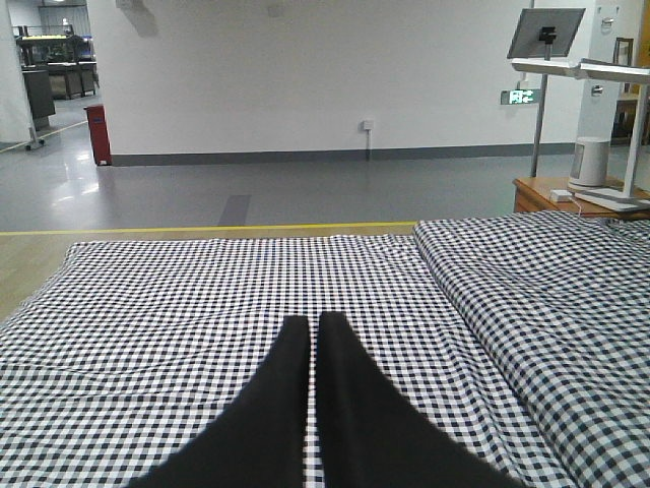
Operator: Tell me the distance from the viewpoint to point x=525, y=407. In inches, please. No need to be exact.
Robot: 30in
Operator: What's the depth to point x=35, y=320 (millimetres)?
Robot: 1088mm
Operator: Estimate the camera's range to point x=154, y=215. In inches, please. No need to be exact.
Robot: 131in
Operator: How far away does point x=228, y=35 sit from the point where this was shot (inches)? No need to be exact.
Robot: 169in
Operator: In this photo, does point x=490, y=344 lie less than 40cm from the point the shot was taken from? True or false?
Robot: false
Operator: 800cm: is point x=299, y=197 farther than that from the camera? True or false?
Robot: false
